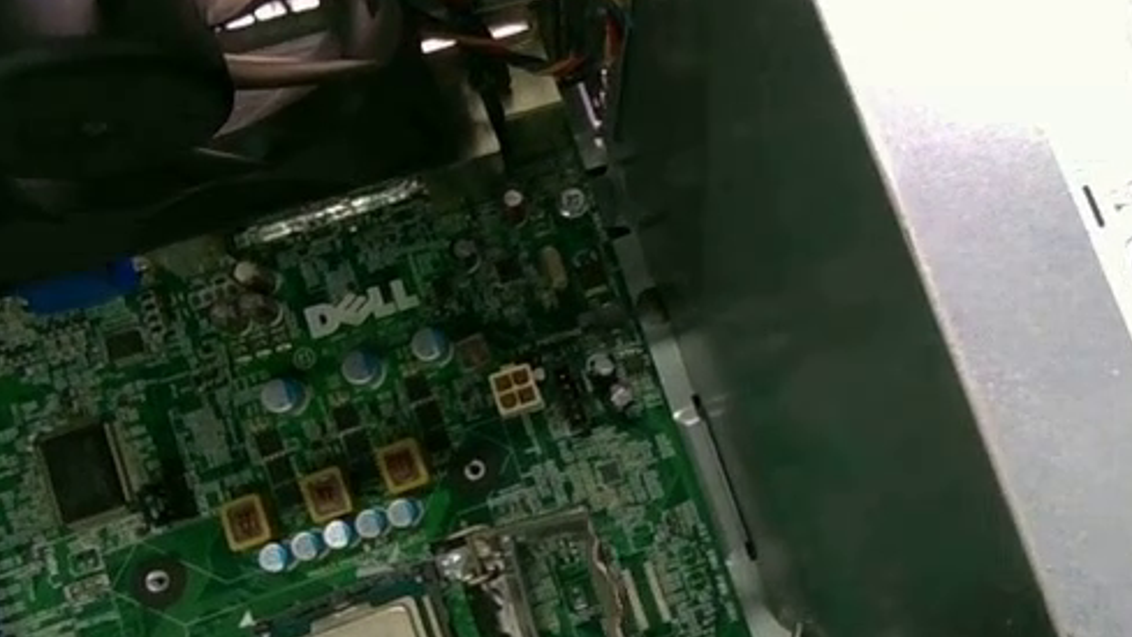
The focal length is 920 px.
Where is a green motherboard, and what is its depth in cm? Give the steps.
Position in the image: (353, 566)
Opposite edges: (4, 636), (685, 449)
Size in pixels = √((685 - 4)² + (636 - 449)²) = 706 px
Physical size ≈ 15.9 cm
Depth = focal length · physical size / size in pixels = 920 · 15.9 / 706 = 20.7 cm
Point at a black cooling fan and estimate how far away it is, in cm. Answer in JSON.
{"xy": [121, 114], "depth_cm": 12.6}
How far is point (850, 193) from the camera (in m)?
0.102
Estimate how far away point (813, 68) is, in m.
0.101
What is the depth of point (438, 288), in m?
0.225
